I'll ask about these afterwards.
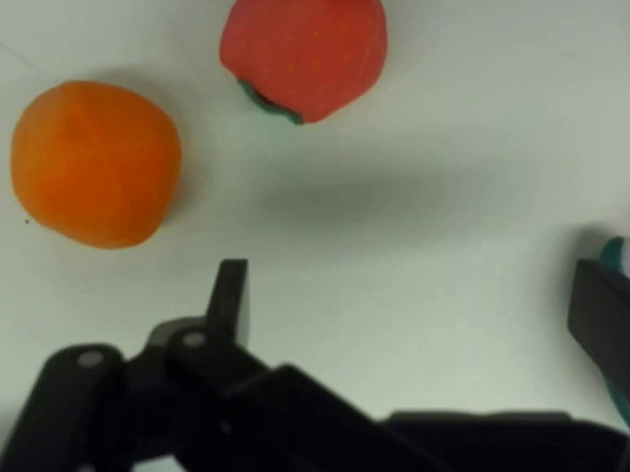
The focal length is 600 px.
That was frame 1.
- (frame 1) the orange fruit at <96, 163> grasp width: 0.056 metres.
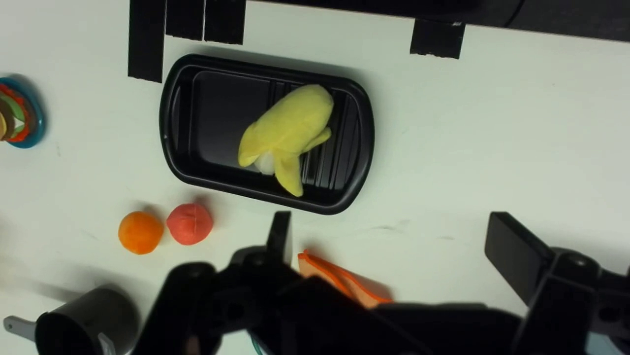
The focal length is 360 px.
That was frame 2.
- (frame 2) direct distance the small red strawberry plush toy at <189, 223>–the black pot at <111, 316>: 0.204 metres.
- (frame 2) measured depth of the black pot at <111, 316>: 0.506 metres.
